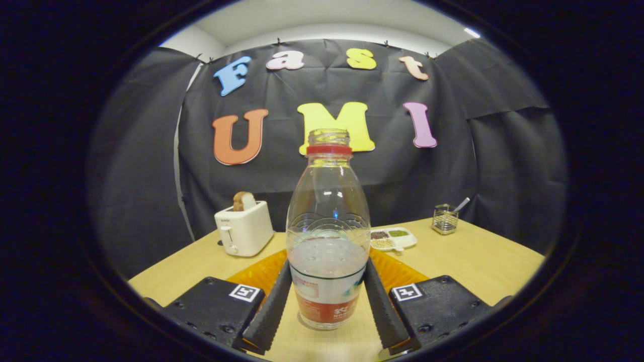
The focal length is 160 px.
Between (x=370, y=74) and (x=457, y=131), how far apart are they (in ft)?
2.132

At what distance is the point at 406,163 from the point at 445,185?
0.299 m

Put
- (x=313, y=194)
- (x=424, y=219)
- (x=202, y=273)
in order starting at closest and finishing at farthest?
1. (x=313, y=194)
2. (x=202, y=273)
3. (x=424, y=219)

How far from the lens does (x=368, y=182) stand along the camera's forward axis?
0.718 m

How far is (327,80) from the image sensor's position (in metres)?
0.700

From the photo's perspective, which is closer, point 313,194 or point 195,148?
point 313,194

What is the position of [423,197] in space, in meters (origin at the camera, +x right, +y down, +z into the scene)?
(0.499, 0.061, 0.739)

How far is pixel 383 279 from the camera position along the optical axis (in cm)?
8.7

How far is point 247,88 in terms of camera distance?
2.235 ft

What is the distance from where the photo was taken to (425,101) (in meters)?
0.702

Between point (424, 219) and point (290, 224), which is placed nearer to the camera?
point (290, 224)

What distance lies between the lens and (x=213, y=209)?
71.0 centimetres

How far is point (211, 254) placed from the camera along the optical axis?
1.335 feet

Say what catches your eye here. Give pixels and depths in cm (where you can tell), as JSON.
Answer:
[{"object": "white divided dish", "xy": [395, 238], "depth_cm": 48.4}, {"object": "orange coaster", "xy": [256, 274], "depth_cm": 9.3}, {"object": "white toaster", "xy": [244, 229], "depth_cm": 41.8}, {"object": "bottle", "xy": [327, 236], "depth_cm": 9.5}, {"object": "wooden table", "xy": [483, 256]}, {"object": "wire holder", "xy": [445, 219]}]

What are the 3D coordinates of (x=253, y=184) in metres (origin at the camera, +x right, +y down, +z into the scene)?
(-0.333, -0.017, 0.702)

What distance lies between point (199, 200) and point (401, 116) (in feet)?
3.866

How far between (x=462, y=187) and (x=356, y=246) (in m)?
1.018

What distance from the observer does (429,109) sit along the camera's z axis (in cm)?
70.7
